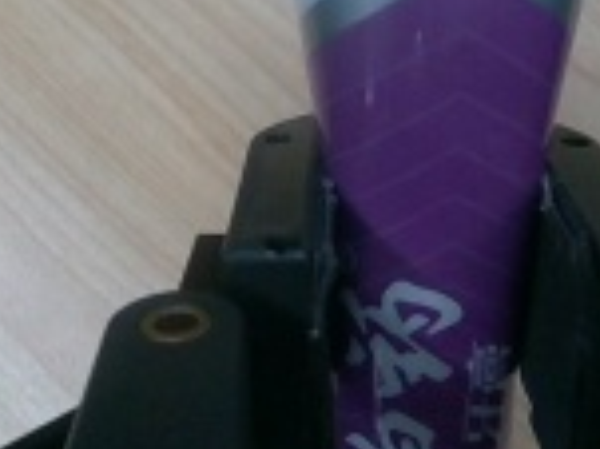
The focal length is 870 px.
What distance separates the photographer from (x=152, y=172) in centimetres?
20.5

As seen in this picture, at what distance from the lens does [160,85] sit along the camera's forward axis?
0.679 feet

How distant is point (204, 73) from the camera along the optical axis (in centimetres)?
20.7

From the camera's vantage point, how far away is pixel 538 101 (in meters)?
0.080

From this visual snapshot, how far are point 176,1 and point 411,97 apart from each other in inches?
5.60

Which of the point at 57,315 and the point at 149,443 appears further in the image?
the point at 57,315

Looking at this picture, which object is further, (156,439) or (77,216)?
(77,216)

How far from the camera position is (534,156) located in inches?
3.29

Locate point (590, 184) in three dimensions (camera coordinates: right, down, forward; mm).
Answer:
(29, -4, 86)

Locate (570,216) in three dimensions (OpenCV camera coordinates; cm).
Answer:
(2.6, -0.1, 8.3)

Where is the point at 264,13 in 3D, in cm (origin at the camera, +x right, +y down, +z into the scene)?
(-0.9, -5.2, 20.8)

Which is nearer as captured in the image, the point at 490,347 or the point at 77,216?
the point at 490,347

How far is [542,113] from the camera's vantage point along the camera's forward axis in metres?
0.082

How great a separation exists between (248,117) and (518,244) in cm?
12.7

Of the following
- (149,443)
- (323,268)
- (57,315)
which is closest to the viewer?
(149,443)

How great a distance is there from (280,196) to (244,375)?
0.022m

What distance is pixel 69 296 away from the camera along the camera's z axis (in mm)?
203

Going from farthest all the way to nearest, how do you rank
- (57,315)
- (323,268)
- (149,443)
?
(57,315) > (323,268) > (149,443)

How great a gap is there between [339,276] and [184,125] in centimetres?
12.3

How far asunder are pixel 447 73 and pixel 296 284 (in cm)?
2.3

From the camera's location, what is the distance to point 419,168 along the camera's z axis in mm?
82

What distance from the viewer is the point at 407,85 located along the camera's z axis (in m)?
0.079

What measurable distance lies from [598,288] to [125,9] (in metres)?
0.161
